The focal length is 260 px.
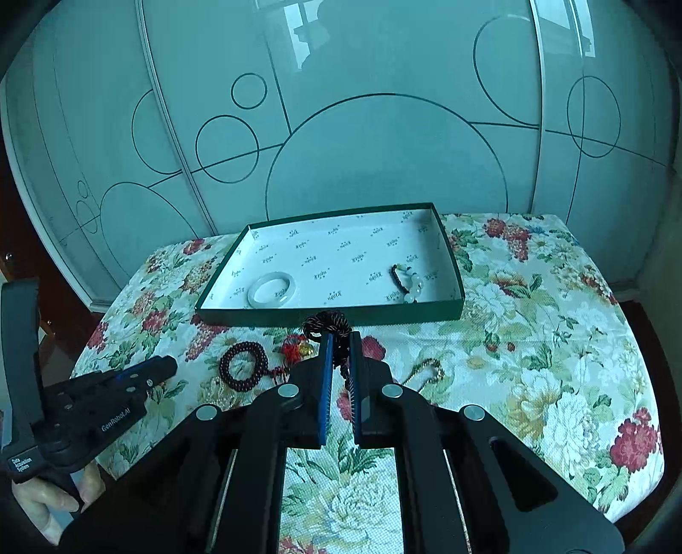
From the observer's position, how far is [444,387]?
21.5cm

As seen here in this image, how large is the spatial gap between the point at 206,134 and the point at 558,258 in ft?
2.169

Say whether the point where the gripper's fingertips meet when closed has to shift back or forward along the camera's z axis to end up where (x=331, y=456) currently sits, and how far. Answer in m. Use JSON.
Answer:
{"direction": "forward", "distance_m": 0.057}

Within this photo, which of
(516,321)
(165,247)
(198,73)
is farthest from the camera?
(165,247)

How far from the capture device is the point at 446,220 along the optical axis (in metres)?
0.416

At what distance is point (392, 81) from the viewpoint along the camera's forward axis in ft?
1.080

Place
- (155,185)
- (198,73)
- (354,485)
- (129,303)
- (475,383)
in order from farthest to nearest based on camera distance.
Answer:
(155,185) > (129,303) > (198,73) > (475,383) > (354,485)

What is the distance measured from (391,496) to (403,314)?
0.589 feet

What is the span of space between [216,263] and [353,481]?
16.52 inches

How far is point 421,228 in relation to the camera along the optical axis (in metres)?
0.405

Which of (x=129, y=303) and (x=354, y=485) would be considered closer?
(x=354, y=485)

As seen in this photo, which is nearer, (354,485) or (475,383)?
(354,485)

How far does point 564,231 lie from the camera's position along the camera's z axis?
337mm

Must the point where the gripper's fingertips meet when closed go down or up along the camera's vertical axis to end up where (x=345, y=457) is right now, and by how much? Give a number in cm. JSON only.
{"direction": "down", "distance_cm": 11.8}

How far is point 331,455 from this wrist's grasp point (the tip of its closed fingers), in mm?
132

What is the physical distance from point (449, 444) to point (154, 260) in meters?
0.688

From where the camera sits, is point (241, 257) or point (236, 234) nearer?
point (241, 257)

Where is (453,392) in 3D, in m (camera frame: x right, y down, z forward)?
(0.103, 0.108, 0.209)

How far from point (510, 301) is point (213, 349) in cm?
37.4

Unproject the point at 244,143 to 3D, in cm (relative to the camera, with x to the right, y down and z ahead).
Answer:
(-18.4, -25.1, 43.1)

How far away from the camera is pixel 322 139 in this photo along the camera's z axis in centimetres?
41.5

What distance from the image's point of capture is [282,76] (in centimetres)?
34.0

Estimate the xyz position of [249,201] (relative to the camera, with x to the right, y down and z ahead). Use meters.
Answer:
(-0.196, -0.157, 0.518)

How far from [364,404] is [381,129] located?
428 mm

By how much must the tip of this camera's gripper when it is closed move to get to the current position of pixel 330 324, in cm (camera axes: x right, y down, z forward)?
(-0.7, -1.2, 0.1)

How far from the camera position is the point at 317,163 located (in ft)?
1.469

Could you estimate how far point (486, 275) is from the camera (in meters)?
0.309
